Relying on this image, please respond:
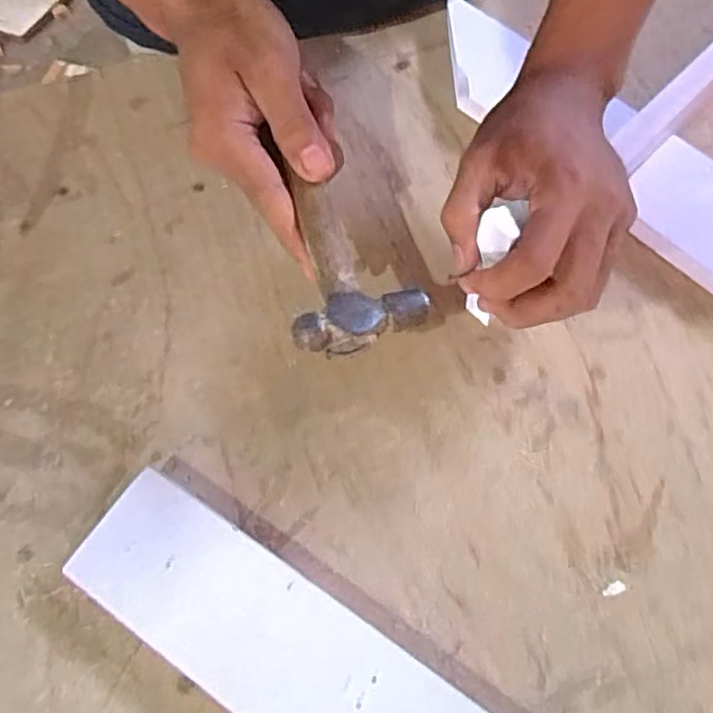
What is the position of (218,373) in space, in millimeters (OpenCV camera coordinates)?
(-79, 7, 402)

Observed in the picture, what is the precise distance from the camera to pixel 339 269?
0.308 m

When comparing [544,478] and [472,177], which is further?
[544,478]

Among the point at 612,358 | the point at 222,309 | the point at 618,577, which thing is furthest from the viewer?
the point at 222,309

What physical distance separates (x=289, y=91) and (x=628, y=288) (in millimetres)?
235

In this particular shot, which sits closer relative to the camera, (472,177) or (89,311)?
(472,177)

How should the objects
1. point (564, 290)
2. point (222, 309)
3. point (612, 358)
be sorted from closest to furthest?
1. point (564, 290)
2. point (612, 358)
3. point (222, 309)

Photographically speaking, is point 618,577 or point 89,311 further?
point 89,311

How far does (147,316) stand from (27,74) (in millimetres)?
1396

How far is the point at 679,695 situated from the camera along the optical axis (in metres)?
0.316

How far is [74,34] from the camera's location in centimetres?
155.0

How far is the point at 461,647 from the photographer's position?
0.336 meters

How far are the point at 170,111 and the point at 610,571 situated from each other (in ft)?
1.366

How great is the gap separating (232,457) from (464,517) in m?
0.133

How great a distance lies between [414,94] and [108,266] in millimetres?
240

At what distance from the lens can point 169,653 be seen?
0.335 meters

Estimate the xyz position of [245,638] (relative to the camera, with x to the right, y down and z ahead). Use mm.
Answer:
(-50, 131, 333)

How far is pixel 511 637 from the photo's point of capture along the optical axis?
1.098 feet

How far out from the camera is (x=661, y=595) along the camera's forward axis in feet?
1.085

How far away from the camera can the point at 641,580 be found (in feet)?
1.098

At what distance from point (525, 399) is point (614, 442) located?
0.055 metres

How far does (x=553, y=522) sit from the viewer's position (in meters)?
0.350

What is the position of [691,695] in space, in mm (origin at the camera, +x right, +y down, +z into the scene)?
(163, 163, 316)
